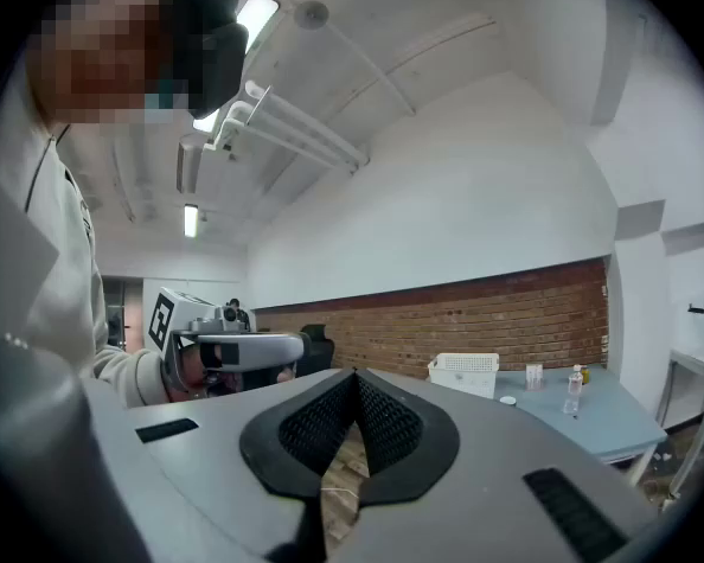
distance to the brick wall seen at x=449, y=320 minus distance to the white slotted basket seen at x=464, y=373: 0.51 m
more remote of point x=440, y=377 and point x=332, y=213: point x=332, y=213
depth order point x=277, y=145 vs point x=223, y=295 - farther: point x=223, y=295
point x=223, y=295 → the white slotted basket seen at x=464, y=373 length: 4.30 m
point x=244, y=132 camera range: 1.37 m
farther object (point x=282, y=211 | point x=194, y=327): point x=282, y=211
